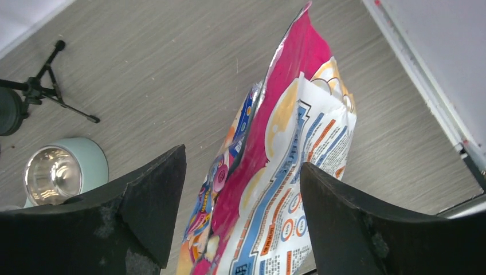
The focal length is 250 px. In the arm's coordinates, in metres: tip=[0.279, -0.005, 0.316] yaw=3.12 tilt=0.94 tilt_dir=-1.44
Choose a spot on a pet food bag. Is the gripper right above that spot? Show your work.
Pet food bag: pixel (247, 239)
Spot straight below the gripper: (244, 164)
Gap right in the image ≈ -0.007 m
Gap up in the image ≈ -0.064 m
Image right, in the arm's axes = (cos(yaw), sin(yaw)) = (cos(3.12), sin(3.12)) = (-1.000, 0.022)
Image up, in the arm's axes = (-sin(yaw), cos(yaw)) = (-0.022, -1.000)
Move = gap right · image right + gap up · image up = -0.007 · (-1.000, 0.022) + (-0.064) · (-0.022, -1.000) = (0.008, 0.064) m
Target = tip + move = (0.279, -0.005) + (0.008, 0.064) = (0.287, 0.059) m
Length of the move = √(0.008² + 0.064²) = 0.064 m
Lined up (within 0.02 m)? 0.064 ≥ 0.02, so no
